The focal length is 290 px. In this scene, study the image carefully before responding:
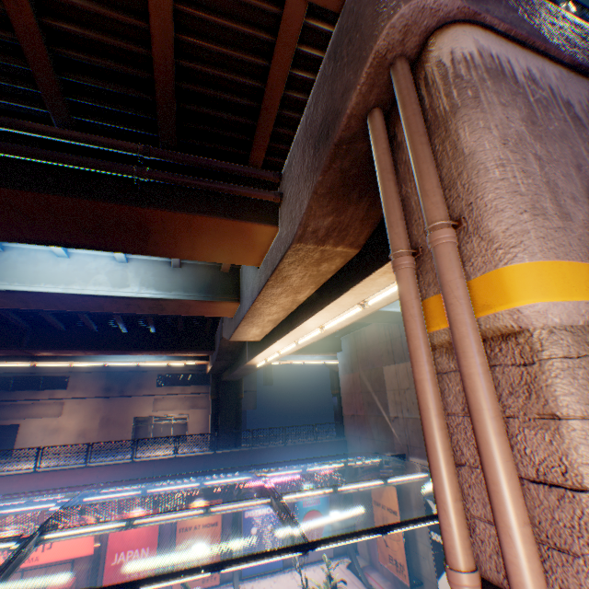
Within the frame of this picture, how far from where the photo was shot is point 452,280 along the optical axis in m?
2.44

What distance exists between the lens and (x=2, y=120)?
5.00m

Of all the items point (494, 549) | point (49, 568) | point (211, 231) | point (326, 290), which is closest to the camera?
point (494, 549)

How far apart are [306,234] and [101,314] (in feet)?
52.6

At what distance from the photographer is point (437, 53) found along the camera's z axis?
3109 mm

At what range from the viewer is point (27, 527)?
15.8m

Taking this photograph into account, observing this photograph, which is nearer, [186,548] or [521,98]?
[521,98]

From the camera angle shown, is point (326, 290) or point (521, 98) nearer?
point (521, 98)

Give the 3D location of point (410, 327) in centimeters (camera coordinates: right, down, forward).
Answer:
(112, 31, 284)

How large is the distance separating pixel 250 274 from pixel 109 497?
11.2 metres

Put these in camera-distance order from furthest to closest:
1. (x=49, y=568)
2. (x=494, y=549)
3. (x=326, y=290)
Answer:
(x=49, y=568) → (x=326, y=290) → (x=494, y=549)

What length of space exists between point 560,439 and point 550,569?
0.86m

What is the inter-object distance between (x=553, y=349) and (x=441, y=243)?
1.11 m

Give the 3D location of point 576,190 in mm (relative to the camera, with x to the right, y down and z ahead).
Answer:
(2550, -944, 2662)

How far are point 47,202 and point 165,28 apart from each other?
3.60m

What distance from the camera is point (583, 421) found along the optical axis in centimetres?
192

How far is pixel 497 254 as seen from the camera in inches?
91.9

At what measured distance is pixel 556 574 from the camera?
1.92m

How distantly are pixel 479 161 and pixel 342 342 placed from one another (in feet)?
74.4

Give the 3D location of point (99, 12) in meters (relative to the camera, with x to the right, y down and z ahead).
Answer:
(-2.76, -4.00, 4.17)

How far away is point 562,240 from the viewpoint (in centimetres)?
231

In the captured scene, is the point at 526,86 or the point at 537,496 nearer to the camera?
the point at 537,496

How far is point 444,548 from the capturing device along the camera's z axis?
2.31 meters
